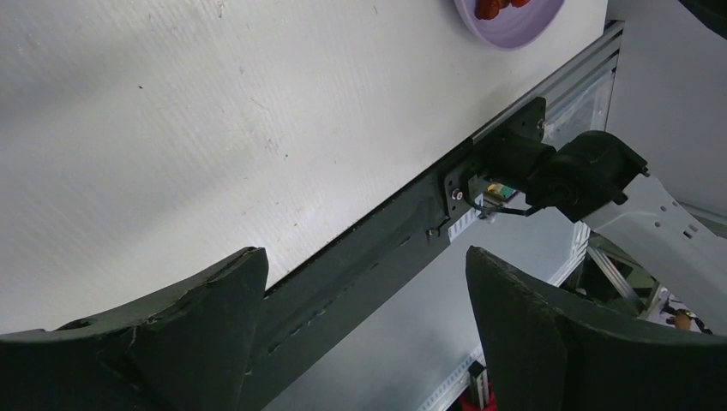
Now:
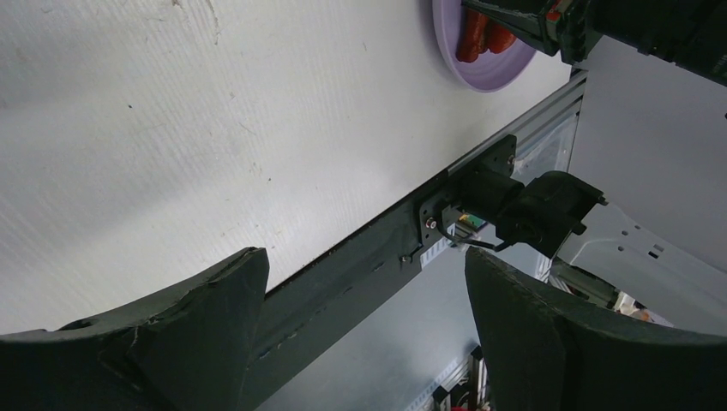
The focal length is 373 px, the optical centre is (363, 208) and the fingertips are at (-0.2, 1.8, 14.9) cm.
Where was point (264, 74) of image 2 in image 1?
[272, 45]
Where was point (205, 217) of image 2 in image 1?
[225, 197]
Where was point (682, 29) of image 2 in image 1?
out of view
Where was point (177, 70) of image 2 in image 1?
[183, 47]
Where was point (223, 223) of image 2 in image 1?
[243, 202]
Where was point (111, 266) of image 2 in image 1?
[139, 248]
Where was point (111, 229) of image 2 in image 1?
[135, 212]
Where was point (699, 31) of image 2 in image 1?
out of view
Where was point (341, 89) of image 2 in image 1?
[354, 57]
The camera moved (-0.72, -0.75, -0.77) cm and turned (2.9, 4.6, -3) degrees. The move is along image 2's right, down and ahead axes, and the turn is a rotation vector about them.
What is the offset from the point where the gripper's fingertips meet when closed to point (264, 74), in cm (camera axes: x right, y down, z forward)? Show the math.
In image 1: (272, 45)
Lens distortion: small
Without the rotation = (272, 45) rotated by (-2.9, -4.6, 3) degrees = (250, 58)
Parallax in y = 58 − 74 = -16 px
Pixels from centre = 58 − 208 = -150 px
Depth = (focal length × move down − pixels from centre × move ahead) / parallax = (373 × (-0.75) − (-150) × (-0.77)) / (-16) = (-279.75 − 115.5) / (-16) = -395.25 / (-16) = 24.7 cm
Right of the camera = (x − centre x) × depth / focal length = (264 − 363) × 24.7 / 373 = -6.6 cm
Down from the camera = (y − centre y) × depth / focal length = (74 − 208) × 24.7 / 373 = -8.9 cm
Offset = (right, down, depth) − fingertips = (-6.6, -8.9, 24.7) − (-0.2, 1.8, 14.9) = (-6.4, -10.7, 9.8) cm
Is that point where the fingertips would close? no
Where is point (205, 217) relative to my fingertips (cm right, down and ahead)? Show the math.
In image 1: (225, 197)
Lens distortion: small
Without the rotation = (225, 197) rotated by (-2.9, -4.6, 3) degrees = (190, 208)
Parallax in x = 190 − 205 = -15 px
Pixels from centre = 190 − 363 = -173 px
Depth = (focal length × move right − pixels from centre × move ahead) / parallax = (373 × (-0.72) − (-173) × (-0.77)) / (-15) = (-268.56 − 133.21) / (-15) = -401.77 / (-15) = 26.8 cm
Right of the camera = (x − centre x) × depth / focal length = (205 − 363) × 26.8 / 373 = -11.4 cm
Down from the camera = (y − centre y) × depth / focal length = (217 − 208) × 26.8 / 373 = 0.6 cm
Offset = (right, down, depth) − fingertips = (-11.4, 0.6, 26.8) − (-0.2, 1.8, 14.9) = (-11.2, -1.2, 11.9) cm
Is that point where the fingertips would close? no
